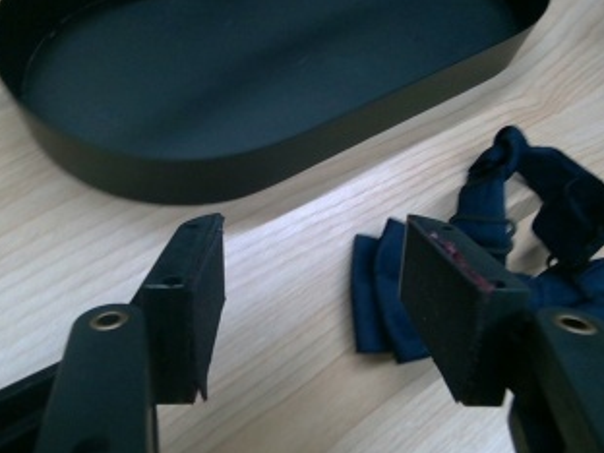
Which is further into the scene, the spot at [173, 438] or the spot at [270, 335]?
The spot at [270, 335].
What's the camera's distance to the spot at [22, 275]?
14.2 cm.
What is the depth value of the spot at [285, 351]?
14.5 cm.
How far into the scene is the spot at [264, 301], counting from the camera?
15.3 cm.
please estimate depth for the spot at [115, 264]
15.0 cm.
